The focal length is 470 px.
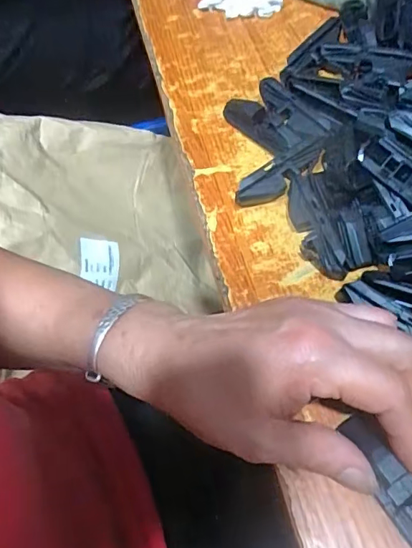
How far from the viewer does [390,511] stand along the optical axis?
22.7cm

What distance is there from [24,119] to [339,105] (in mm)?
536

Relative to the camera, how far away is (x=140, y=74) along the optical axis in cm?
73.7

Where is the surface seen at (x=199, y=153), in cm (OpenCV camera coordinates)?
(-0.5, -9.0, 35.0)

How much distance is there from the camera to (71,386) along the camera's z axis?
406 millimetres

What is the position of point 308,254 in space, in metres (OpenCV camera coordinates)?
(0.065, -0.013, 0.297)

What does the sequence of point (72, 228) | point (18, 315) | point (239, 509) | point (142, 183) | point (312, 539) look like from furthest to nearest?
point (142, 183) > point (72, 228) > point (239, 509) > point (18, 315) > point (312, 539)

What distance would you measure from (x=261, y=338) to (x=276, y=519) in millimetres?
254

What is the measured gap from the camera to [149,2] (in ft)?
1.47

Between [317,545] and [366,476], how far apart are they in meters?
0.04

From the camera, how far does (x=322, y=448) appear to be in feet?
0.73

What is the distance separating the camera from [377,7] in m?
0.39

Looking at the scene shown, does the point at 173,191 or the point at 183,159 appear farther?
the point at 173,191

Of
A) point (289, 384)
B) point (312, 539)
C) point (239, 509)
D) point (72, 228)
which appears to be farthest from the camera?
point (72, 228)

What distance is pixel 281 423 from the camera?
0.22 metres

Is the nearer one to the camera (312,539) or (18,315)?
(312,539)

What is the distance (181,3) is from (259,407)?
39.3 cm

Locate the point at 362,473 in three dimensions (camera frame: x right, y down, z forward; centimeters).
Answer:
(7.4, 9.3, 22.4)

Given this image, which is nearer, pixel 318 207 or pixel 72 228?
pixel 318 207

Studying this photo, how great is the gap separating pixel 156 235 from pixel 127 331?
55.1cm

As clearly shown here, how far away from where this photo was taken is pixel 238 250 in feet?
1.01

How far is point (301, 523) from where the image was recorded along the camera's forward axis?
234 millimetres

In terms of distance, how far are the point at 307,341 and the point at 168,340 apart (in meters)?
0.07
